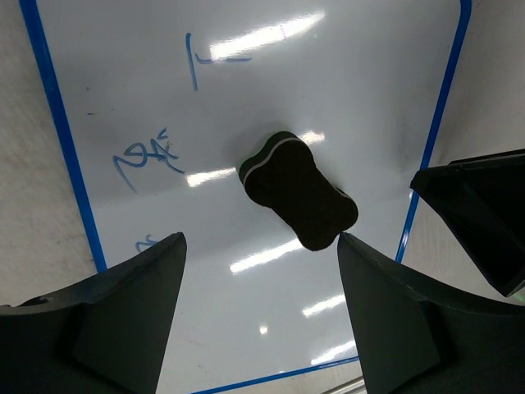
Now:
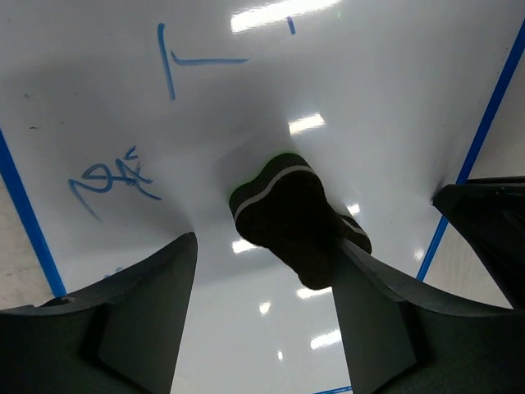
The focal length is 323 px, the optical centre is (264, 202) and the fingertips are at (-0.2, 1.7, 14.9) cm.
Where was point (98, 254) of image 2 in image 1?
[134, 224]
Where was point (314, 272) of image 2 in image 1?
[311, 232]
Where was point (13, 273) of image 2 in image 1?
[61, 241]
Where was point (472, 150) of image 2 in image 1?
[432, 131]
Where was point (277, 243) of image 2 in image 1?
[279, 203]
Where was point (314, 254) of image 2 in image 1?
[310, 212]
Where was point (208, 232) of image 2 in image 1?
[222, 200]
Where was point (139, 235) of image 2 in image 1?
[166, 205]
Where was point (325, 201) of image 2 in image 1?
[314, 166]
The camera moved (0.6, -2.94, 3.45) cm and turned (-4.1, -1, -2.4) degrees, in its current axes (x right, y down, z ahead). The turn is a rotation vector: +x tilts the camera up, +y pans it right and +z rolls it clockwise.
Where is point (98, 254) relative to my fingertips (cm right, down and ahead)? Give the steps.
In image 1: (134, 224)
Lens distortion: small
With the camera's turn undone = (134, 224) rotated by (4.1, 1, 2.4) degrees = (140, 195)
Disparity in y = 195 - 254 = -59 px
Pixels from centre = 195 - 202 = -7 px
Depth = (focal length * move down - pixels from centre * move ahead) / disparity = (323 * (-2.94) - (-7) * 3.45) / (-59) = (-949.62 - (-24.15)) / (-59) = -925.47 / (-59) = 15.7 cm
Right of the camera = (x - centre x) * depth / focal length = (98 - 264) * 15.7 / 323 = -8.1 cm
Down from the camera = (y - centre y) * depth / focal length = (254 - 202) * 15.7 / 323 = 2.5 cm
Offset = (right, down, depth) - fingertips = (-8.1, 2.5, 15.7) - (-0.2, 1.7, 14.9) = (-7.9, 0.8, 0.8) cm
Between the fingers? no
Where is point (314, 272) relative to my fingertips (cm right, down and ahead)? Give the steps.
In image 1: (311, 232)
Lens distortion: small
With the camera's turn undone = (311, 232) rotated by (4.1, 1, 2.4) degrees = (316, 211)
Disparity in y = 211 - 272 = -61 px
Pixels from centre = 211 - 202 = 9 px
Depth = (focal length * move down - pixels from centre * move ahead) / disparity = (323 * (-2.94) - 9 * 3.45) / (-61) = (-949.62 - 31.05) / (-61) = -980.67 / (-61) = 16.1 cm
Right of the camera = (x - centre x) * depth / focal length = (314 - 264) * 16.1 / 323 = 2.5 cm
Down from the camera = (y - centre y) * depth / focal length = (272 - 202) * 16.1 / 323 = 3.5 cm
Offset = (right, down, depth) - fingertips = (2.5, 3.5, 16.1) - (-0.2, 1.7, 14.9) = (2.7, 1.8, 1.2) cm
Between the fingers? no
